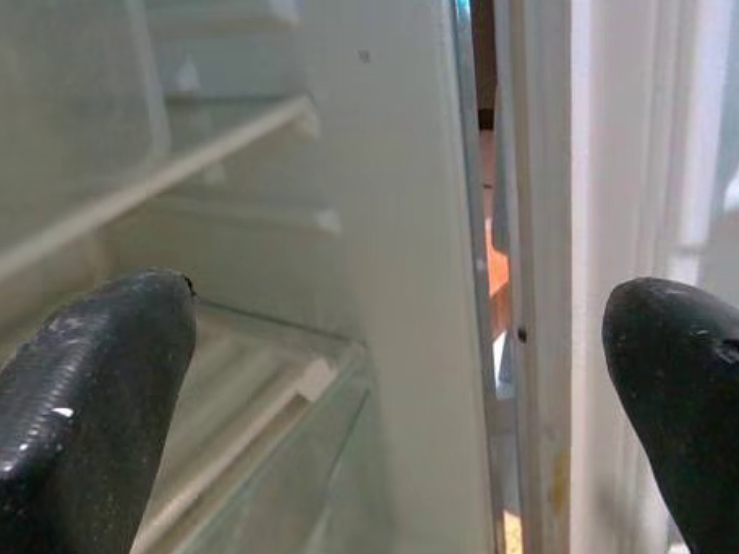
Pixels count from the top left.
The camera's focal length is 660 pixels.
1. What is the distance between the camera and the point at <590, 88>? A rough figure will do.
284 millimeters.
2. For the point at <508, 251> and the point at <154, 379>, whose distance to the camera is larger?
The point at <508, 251>.
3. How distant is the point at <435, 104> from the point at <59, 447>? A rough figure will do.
316 millimeters.
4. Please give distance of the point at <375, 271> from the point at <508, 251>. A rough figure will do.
92 millimeters.
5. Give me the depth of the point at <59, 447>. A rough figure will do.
60 millimeters.
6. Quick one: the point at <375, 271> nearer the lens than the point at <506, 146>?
No.
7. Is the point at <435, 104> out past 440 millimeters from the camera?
No.
